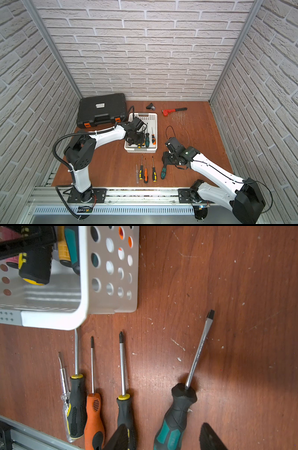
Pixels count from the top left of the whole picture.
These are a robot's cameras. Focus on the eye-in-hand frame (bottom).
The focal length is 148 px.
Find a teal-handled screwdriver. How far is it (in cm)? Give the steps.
Location: (173, 428)
Opposite edges: (172, 387), (196, 395)
Size in the image = √((196 - 172)² + (395 - 387)²) = 25 px
Real size ≈ 2.5 cm
Depth = focal length × real size / size in the image = 148 × 2.5 / 25 = 14.8 cm
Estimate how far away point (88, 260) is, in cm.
8.8
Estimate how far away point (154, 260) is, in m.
0.158
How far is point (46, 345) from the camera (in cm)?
23.1
